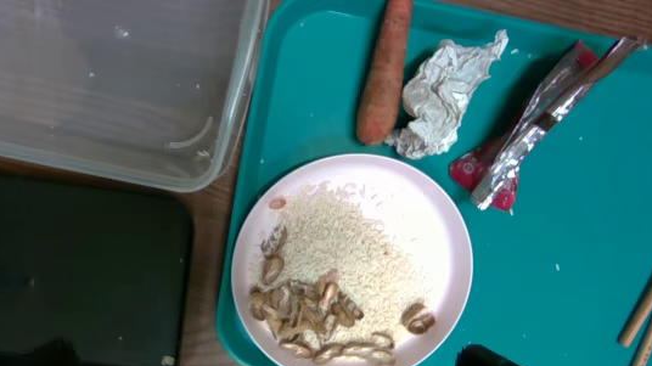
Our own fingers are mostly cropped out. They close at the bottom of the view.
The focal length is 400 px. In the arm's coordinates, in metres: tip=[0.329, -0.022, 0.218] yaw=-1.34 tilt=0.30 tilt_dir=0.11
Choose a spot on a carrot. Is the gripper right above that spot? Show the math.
Carrot: at (380, 103)
Going straight down, the gripper lands at: (257, 221)
Gap right in the image ≈ 0.085 m
Gap up in the image ≈ 0.086 m
Image right, in the arm's axes = (cos(yaw), sin(yaw)) = (cos(-1.34), sin(-1.34)) = (0.229, -0.973)
Image up, in the arm's axes = (-sin(yaw), cos(yaw)) = (0.973, 0.229)
Move = gap right × image right + gap up × image up = 0.085 × (0.229, -0.973) + 0.086 × (0.973, 0.229) = (0.103, -0.063) m
Goal = tip + move = (0.329, -0.022) + (0.103, -0.063) = (0.432, -0.085) m
Length of the move = √(0.103² + (-0.063)²) = 0.121 m
Lined up (within 0.02 m)? 0.121 ≥ 0.02, so no
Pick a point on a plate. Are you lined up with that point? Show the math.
Plate: at (402, 200)
Going straight down, the gripper lands at: (257, 221)
Gap right in the image ≈ 0.112 m
Gap up in the image ≈ 0.017 m
Image right, in the arm's axes = (cos(yaw), sin(yaw)) = (cos(-1.34), sin(-1.34)) = (0.229, -0.973)
Image up, in the arm's axes = (-sin(yaw), cos(yaw)) = (0.973, 0.229)
Move = gap right × image right + gap up × image up = 0.112 × (0.229, -0.973) + 0.017 × (0.973, 0.229) = (0.042, -0.105) m
Goal = tip + move = (0.329, -0.022) + (0.042, -0.105) = (0.371, -0.127) m
Length of the move = √(0.042² + (-0.105)²) = 0.113 m
Lined up (within 0.02 m)? 0.113 ≥ 0.02, so no
